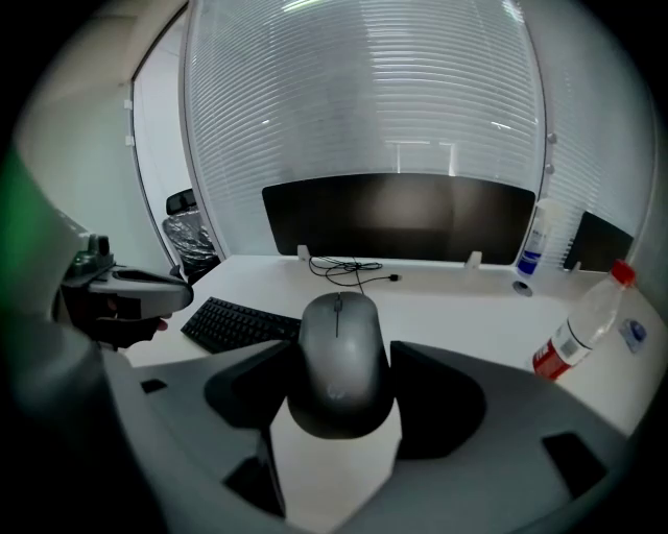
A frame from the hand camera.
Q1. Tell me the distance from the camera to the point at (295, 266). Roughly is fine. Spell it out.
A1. twenty inches

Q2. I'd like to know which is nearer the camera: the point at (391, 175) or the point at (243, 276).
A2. the point at (391, 175)

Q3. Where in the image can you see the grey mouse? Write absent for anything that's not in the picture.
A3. (339, 365)

